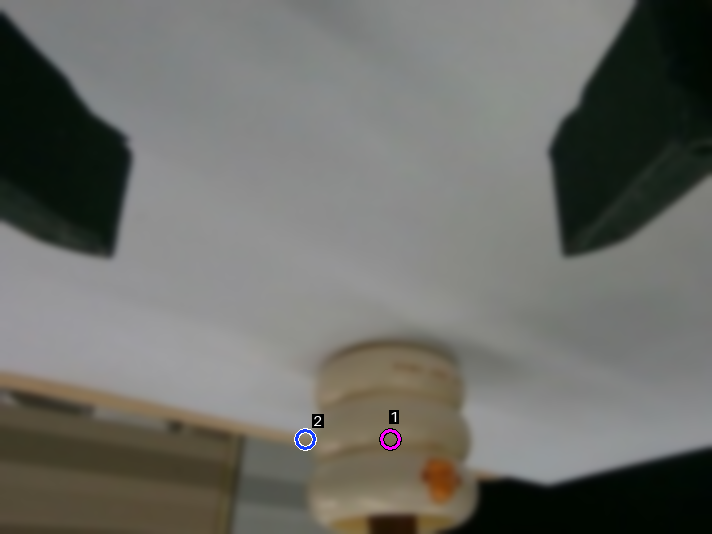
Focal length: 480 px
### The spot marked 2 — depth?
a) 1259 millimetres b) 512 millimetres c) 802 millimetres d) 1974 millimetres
b

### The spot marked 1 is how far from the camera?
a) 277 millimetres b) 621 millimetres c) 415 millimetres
a

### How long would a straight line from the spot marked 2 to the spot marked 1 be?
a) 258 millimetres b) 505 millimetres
a

